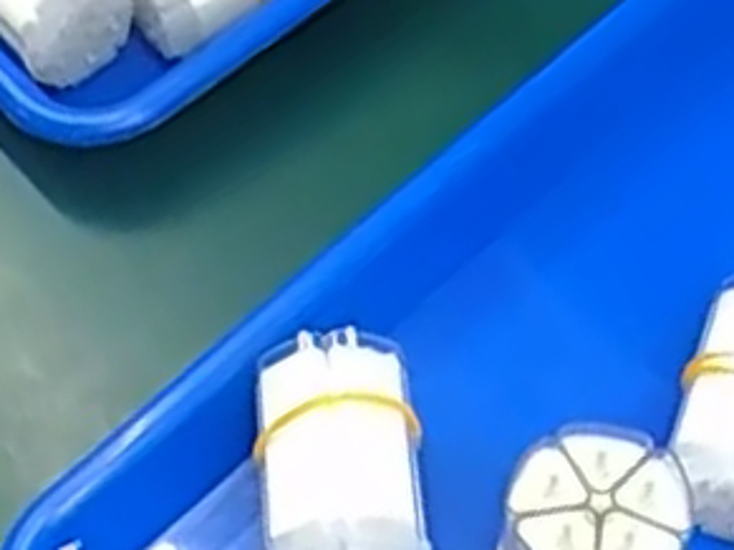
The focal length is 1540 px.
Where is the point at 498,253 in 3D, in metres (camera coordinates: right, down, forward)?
(0.037, -0.006, 0.433)

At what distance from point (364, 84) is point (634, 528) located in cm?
22.2

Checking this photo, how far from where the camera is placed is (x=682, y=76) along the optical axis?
1.493 feet

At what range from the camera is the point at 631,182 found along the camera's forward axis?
1.476 feet

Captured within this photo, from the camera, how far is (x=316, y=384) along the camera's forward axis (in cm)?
36.9

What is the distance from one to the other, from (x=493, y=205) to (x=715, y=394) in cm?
9.0

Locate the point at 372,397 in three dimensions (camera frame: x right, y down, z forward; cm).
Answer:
(0.1, 2.9, 36.9)

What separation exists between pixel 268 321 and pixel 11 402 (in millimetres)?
81

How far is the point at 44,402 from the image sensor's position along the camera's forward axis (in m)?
0.422

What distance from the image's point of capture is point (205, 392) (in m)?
0.389

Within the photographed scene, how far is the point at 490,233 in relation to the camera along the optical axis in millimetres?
433

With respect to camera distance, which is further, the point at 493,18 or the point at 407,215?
the point at 493,18

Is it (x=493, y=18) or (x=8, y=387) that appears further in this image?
(x=493, y=18)

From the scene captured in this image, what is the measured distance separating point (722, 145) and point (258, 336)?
0.511 ft

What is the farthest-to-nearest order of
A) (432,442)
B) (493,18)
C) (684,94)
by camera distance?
1. (493,18)
2. (684,94)
3. (432,442)

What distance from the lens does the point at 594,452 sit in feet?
1.097

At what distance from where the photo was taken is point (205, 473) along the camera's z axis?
393 mm

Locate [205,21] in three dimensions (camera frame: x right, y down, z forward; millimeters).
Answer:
(-48, -76, 462)

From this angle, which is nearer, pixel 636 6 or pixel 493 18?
pixel 636 6

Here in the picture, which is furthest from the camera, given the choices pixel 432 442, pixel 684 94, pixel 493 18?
pixel 493 18

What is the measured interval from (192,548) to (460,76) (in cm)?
19.4

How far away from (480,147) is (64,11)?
5.13 inches

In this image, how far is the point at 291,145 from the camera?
491 mm
